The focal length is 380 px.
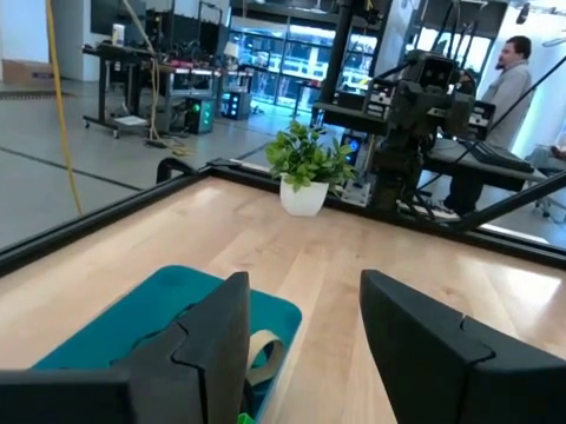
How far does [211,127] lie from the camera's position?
501.1 cm

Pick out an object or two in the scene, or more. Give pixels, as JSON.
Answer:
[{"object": "bin", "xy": [152, 318]}]

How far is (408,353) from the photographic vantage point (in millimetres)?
79

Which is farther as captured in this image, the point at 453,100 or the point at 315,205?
the point at 315,205

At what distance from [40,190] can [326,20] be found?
3.51m

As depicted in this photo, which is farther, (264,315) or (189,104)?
(189,104)

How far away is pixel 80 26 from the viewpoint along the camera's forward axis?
5.08 metres

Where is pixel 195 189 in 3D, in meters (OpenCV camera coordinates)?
(-0.164, -0.042, 0.705)

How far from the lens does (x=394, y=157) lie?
70.0 centimetres

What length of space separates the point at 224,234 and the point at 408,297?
18.83 inches

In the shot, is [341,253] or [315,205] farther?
[315,205]

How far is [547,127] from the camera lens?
4432 millimetres

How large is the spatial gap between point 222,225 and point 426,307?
51.5 centimetres

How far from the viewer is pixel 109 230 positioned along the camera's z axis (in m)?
0.49

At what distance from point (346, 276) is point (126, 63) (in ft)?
14.00

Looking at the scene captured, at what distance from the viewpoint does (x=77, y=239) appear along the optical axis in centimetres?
45.4

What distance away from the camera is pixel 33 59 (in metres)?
5.26

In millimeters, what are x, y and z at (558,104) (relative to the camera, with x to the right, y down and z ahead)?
(3079, -1207, 4378)
